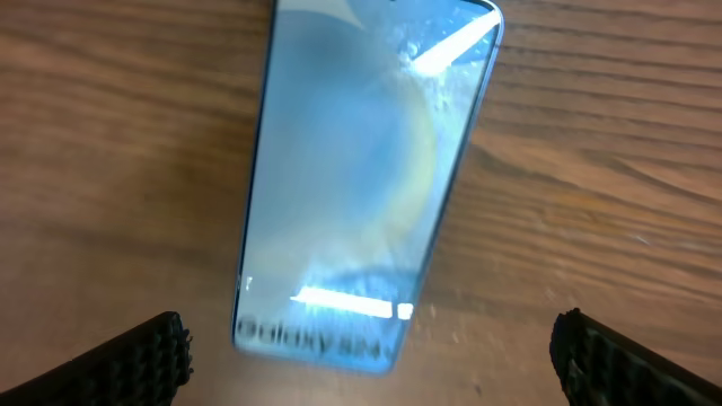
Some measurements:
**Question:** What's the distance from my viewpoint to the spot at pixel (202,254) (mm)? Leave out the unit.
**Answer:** 155

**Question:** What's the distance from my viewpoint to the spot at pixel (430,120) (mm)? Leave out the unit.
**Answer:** 131

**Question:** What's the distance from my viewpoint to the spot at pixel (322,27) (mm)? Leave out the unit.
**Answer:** 120

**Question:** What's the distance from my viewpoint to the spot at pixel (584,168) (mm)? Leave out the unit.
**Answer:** 145

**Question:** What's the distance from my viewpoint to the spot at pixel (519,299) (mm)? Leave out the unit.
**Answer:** 166

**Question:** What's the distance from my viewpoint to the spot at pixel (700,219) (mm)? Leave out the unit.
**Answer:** 154

